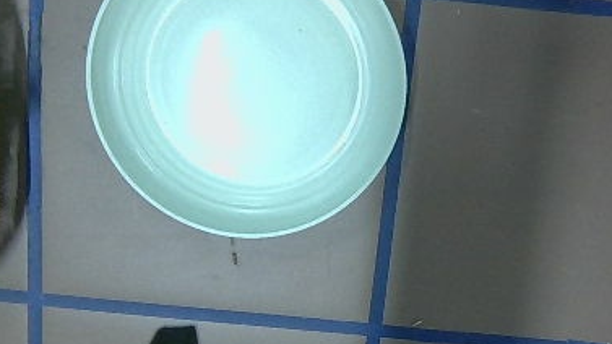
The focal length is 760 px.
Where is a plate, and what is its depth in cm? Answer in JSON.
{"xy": [245, 70], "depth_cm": 47.8}
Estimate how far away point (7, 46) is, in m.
0.481
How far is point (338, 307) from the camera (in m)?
0.525
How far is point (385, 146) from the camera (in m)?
0.476
